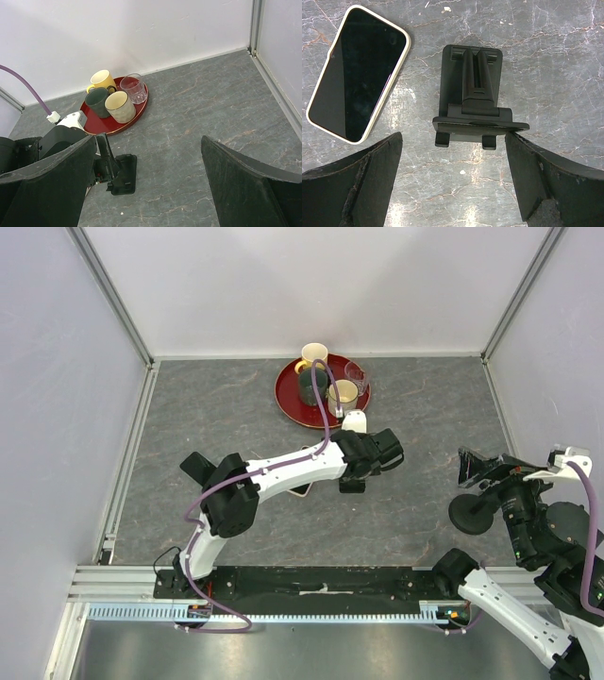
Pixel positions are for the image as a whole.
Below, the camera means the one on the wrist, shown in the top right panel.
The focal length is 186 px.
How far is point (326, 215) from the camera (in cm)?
6.5
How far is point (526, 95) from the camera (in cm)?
23.1
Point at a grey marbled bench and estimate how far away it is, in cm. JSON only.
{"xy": [556, 56], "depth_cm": 22.2}
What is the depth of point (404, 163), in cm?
24.6
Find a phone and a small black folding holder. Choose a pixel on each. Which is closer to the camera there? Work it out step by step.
Phone: pixel (358, 72), depth ≈ 21.1 cm
Small black folding holder: pixel (473, 95), depth ≈ 14.7 cm
Comparison: 14.7 < 21.1
Answer: small black folding holder
